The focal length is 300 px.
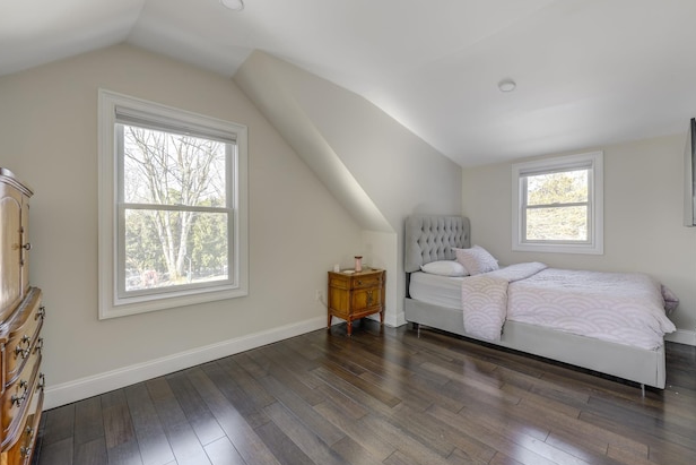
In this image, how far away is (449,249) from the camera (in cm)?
406

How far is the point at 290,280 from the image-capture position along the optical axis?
10.6 feet

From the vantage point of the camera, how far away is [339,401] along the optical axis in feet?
6.78

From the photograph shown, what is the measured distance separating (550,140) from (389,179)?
73.6 inches

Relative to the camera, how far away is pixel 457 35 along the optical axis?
212 cm

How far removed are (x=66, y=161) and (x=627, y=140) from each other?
504 cm

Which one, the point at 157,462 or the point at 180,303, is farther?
the point at 180,303

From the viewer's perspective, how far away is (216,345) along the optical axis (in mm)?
2682

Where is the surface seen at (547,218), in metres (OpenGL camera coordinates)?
(2.53, 0.17, -3.89)

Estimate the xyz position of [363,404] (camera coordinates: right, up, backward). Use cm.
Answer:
(10, -114, -203)

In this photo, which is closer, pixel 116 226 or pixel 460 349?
pixel 116 226

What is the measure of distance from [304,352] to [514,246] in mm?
3058

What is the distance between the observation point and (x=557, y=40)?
6.90 ft

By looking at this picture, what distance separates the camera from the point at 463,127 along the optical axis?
11.1 ft

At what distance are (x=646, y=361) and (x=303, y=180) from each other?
3.16 meters

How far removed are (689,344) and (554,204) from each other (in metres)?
1.81

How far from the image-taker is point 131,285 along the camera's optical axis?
231 cm

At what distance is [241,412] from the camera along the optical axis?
194 centimetres

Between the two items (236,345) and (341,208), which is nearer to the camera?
(236,345)

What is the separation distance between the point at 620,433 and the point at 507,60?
254 centimetres

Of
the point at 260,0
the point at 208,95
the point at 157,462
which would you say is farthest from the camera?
the point at 208,95

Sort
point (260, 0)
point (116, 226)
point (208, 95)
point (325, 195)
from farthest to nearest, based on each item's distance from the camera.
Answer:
point (325, 195), point (208, 95), point (116, 226), point (260, 0)

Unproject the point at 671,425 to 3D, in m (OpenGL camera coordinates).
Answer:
(1.88, -1.13, -1.79)
